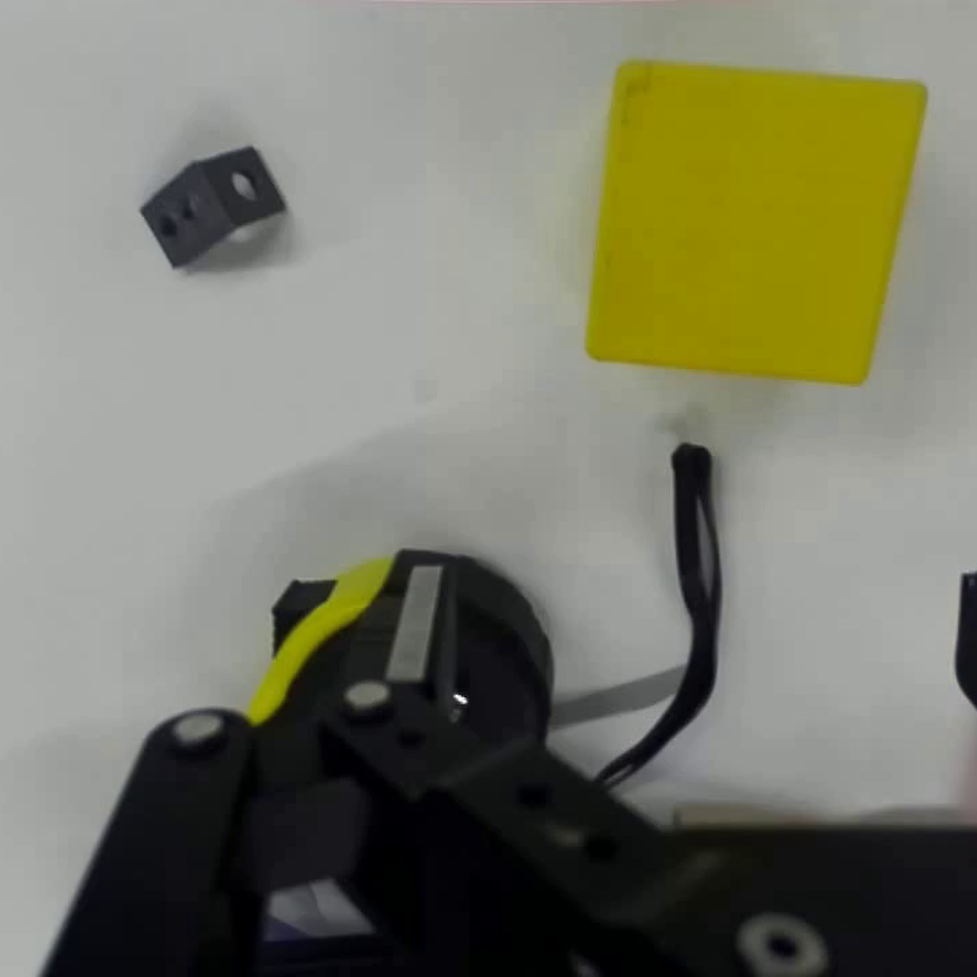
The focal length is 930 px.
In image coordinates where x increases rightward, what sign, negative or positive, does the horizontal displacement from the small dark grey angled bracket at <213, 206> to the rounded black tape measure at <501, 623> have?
Positive.
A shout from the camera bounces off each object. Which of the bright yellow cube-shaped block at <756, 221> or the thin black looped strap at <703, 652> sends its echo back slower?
The thin black looped strap.
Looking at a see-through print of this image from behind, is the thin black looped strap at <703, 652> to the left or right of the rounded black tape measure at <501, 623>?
Left.
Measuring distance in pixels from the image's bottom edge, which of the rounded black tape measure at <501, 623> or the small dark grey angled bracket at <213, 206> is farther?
The small dark grey angled bracket.
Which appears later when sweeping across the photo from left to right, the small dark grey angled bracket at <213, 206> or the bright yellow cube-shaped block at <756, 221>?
The bright yellow cube-shaped block.
